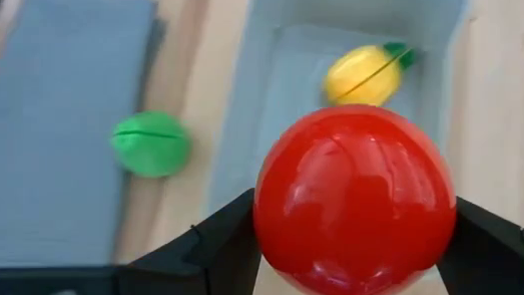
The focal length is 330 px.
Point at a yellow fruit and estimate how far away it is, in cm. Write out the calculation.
Pixel: (365, 74)
Opposite edges: (327, 74), (403, 74)
Span in the image = 403 - 327 = 76 px
True span: about 5.9 cm
Distance = focal length * true span / span in the image = 330 * 5.9 / 76 = 25.6 cm
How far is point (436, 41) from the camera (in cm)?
24.3
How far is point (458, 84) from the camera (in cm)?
27.4
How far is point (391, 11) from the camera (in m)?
0.25
